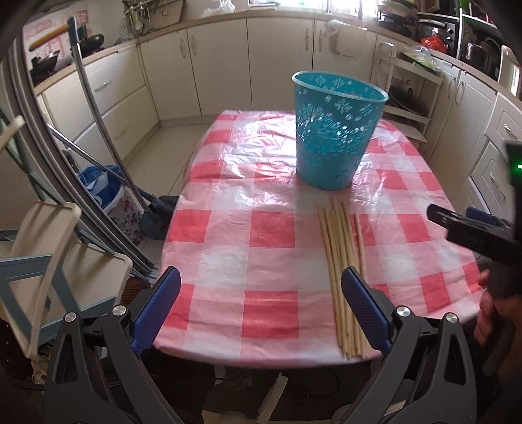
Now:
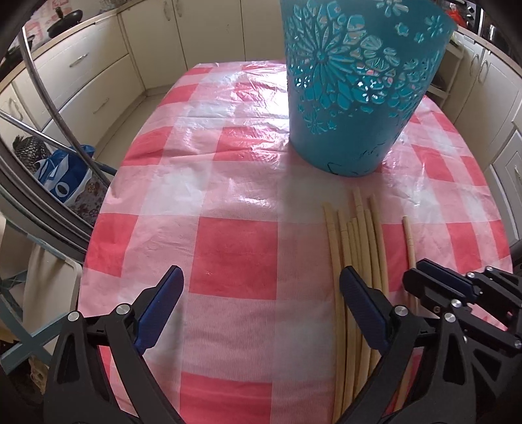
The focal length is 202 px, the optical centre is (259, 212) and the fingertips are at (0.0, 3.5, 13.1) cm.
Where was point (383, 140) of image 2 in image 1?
[345, 168]
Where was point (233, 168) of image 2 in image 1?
[266, 186]
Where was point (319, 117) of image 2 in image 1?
[312, 159]
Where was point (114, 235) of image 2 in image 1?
[194, 221]
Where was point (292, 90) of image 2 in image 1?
[299, 144]
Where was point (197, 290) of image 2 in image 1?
[254, 245]
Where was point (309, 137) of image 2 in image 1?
[307, 169]
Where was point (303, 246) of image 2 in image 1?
[307, 224]
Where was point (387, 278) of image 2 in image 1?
[353, 240]
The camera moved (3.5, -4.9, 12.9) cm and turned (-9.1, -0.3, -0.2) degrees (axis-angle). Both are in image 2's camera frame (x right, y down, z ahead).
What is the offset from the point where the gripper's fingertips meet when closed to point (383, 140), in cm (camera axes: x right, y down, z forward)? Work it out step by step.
Same point in image 1: (345, 168)
Lens distortion: too large to triangulate
Estimated depth ≈ 12.2 cm
Right of the camera ≈ 9.2 cm
Down from the camera ≈ -5.3 cm
Offset = (right, down, depth) − fingertips = (9.2, -5.3, 12.2) − (0.0, 3.5, 13.1) = (9.2, -8.8, -0.9) cm
Between the fingers? no
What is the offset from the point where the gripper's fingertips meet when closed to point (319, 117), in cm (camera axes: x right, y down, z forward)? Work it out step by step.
Same point in image 1: (312, 159)
Lens distortion: too large to triangulate
Estimated depth ≈ 12.6 cm
Right of the camera ≈ 4.2 cm
Down from the camera ≈ -6.6 cm
Offset = (right, down, depth) − fingertips = (4.2, -6.6, 12.6) − (0.0, 3.5, 13.1) = (4.2, -10.1, -0.5) cm
Between the fingers? no
